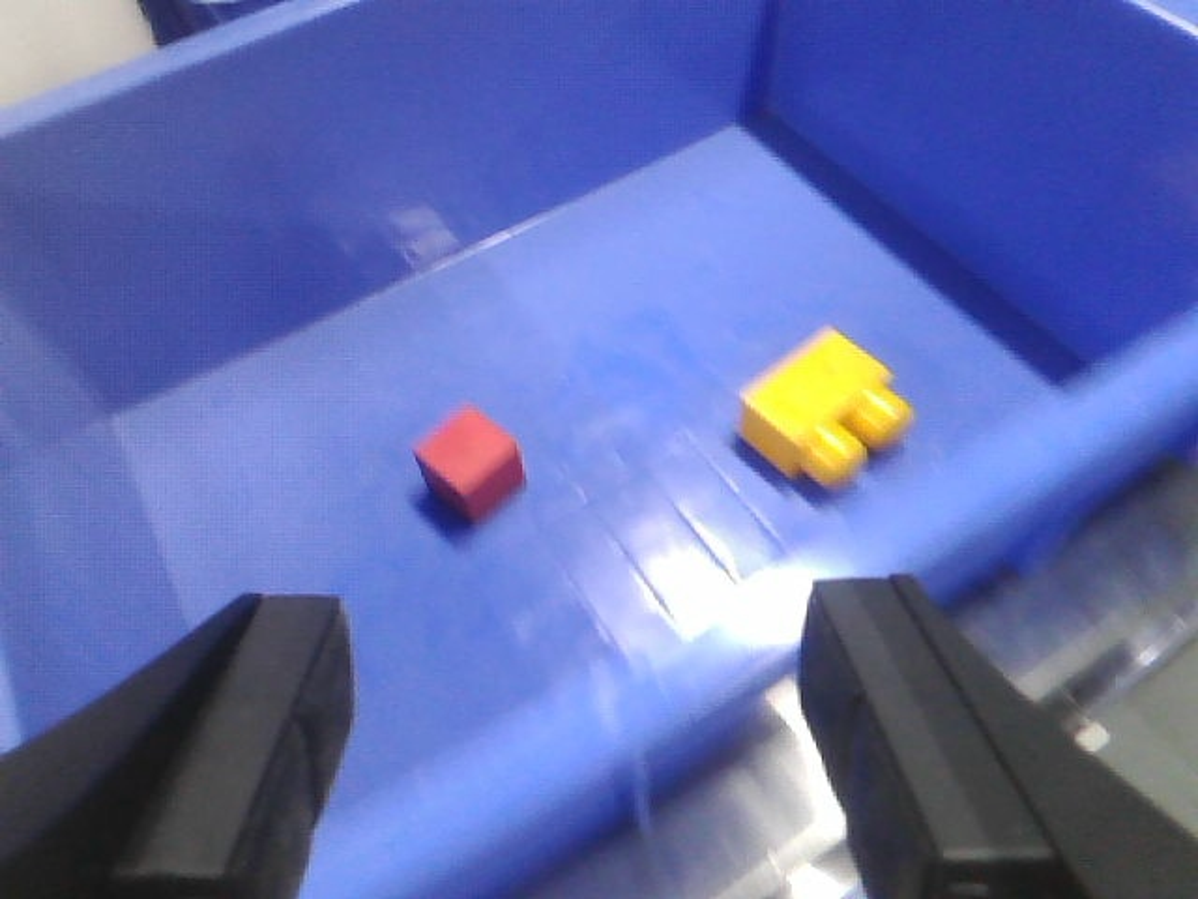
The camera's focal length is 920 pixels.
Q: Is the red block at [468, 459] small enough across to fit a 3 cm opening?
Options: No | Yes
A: No
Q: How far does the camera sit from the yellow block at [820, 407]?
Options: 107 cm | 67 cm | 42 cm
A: 42 cm
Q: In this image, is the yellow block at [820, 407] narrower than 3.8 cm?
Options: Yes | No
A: No
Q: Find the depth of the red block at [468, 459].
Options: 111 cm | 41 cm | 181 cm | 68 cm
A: 41 cm
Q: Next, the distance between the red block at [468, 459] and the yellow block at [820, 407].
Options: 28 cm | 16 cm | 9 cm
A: 16 cm
